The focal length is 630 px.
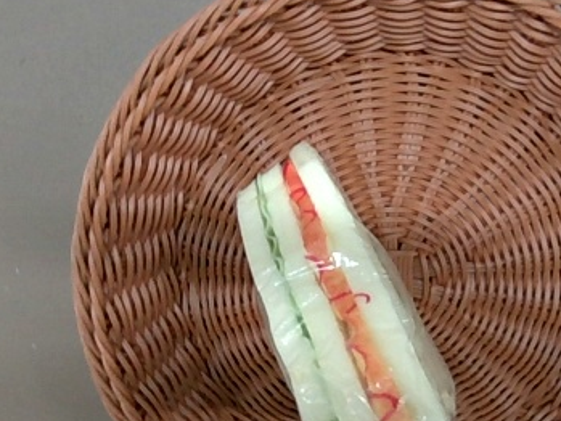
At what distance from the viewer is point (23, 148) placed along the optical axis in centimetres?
34.6

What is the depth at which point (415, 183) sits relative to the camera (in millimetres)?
306

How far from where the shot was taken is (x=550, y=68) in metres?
0.270

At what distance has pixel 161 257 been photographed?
0.322 metres

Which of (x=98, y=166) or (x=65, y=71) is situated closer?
(x=98, y=166)

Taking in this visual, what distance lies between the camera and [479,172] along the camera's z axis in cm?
29.8

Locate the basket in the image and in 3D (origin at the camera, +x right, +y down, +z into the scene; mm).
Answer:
[550, 232], at (134, 10, 298)

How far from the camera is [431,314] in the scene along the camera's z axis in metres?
0.314

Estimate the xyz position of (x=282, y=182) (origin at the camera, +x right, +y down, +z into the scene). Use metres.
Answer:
(0.001, -0.012, 0.285)

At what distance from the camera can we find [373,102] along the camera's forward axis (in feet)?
0.994

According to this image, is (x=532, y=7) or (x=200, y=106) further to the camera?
(x=200, y=106)

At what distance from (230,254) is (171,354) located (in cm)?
6.0

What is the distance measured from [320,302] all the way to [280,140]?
0.328 ft

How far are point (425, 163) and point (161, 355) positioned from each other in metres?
0.164

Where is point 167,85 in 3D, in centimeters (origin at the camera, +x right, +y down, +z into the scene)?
(-4.6, -5.1, 27.3)

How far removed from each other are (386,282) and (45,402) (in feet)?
0.755

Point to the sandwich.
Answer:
(341, 328)

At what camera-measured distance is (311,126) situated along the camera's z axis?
0.309 metres

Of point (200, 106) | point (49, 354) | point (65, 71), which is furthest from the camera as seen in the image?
point (49, 354)
